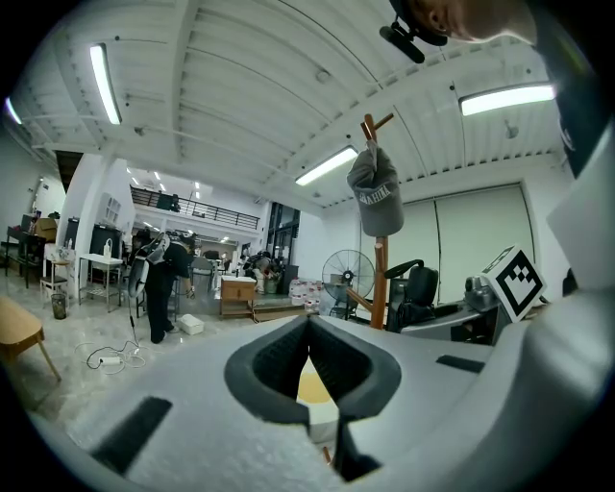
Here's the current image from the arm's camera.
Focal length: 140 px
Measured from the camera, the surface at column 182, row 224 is 231.3 inches away.
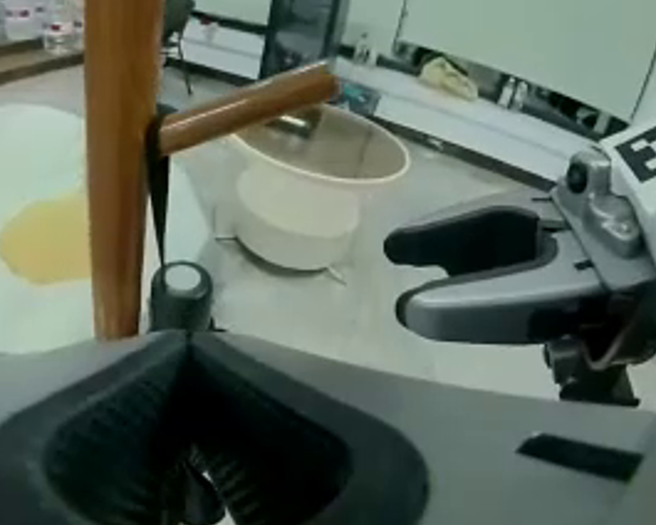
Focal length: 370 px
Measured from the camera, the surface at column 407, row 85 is 94.0 inches away.
